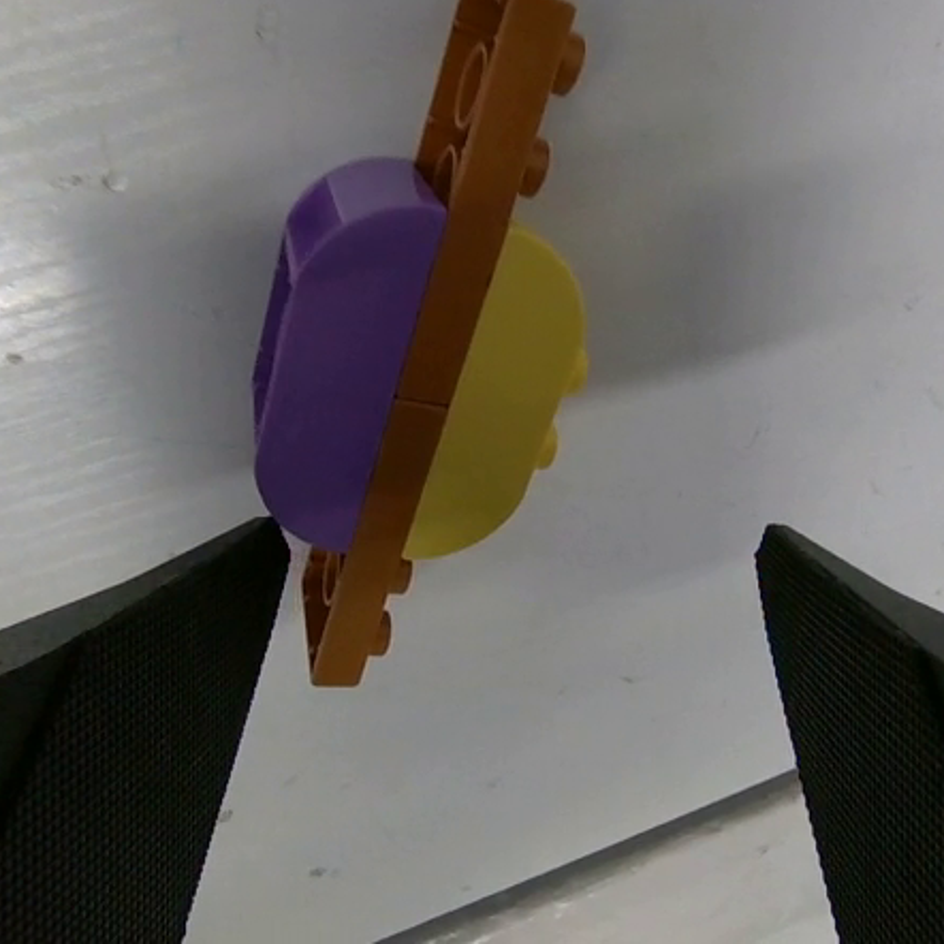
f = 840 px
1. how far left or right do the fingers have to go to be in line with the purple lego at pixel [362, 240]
0.9 inches left
